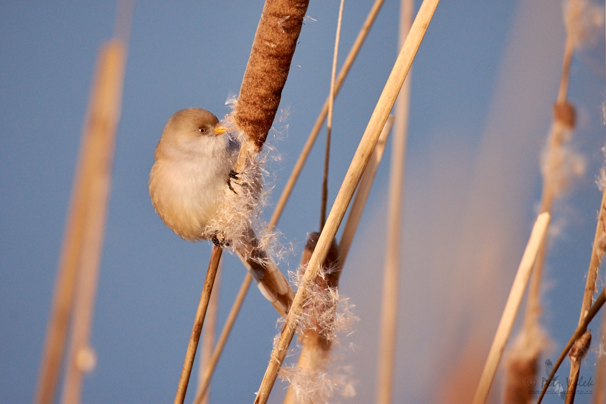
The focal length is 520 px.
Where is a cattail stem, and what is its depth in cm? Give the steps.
Location: (362, 192)
Edges: (340, 263), (391, 115)
Size in the image = sqrt((391 - 340)^2 + (263 - 115)^2) = 157 px
Actual size ≈ 8.9 cm
Distance = focal length * actual size / size in the image = 520 * 8.9 / 157 = 29.5 cm
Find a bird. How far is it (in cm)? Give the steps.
Location: (202, 191)
Edges: (167, 121), (282, 314)
Size in the image = sqrt((282 - 167)^2 + (314 - 121)^2) = 225 px
Actual size ≈ 14.0 cm
Distance = focal length * actual size / size in the image = 520 * 14.0 / 225 = 32.4 cm
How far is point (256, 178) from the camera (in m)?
0.277
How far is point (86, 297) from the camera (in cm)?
31.3
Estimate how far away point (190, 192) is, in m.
0.315
